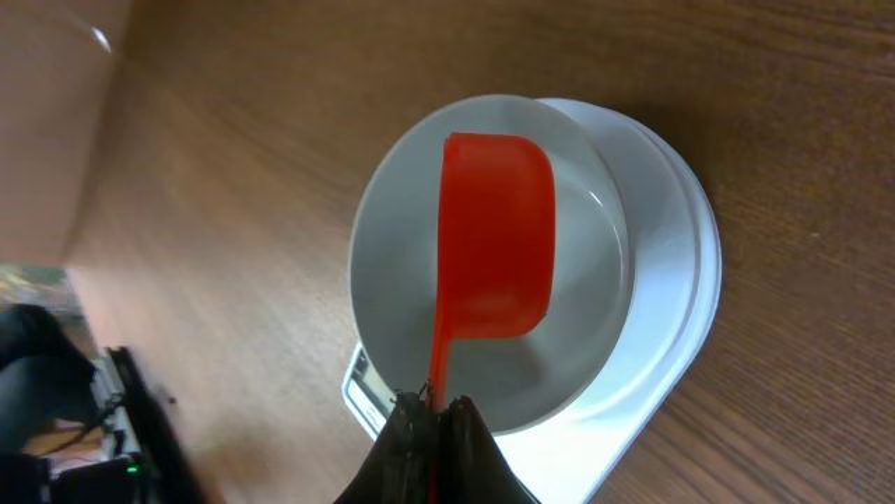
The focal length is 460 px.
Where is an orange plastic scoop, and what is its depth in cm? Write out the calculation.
Pixel: (498, 200)
Opposite edges: (438, 270), (551, 277)
Span in pixels = sqrt((551 - 438)^2 + (277 - 270)^2) = 113 px
Physical span: about 2.6 cm
Distance = focal length * physical span / span in pixels = 460 * 2.6 / 113 = 10.6 cm
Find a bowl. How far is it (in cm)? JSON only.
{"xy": [523, 375], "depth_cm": 18.4}
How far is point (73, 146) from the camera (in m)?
0.742
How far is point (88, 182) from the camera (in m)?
0.757
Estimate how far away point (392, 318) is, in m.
0.201
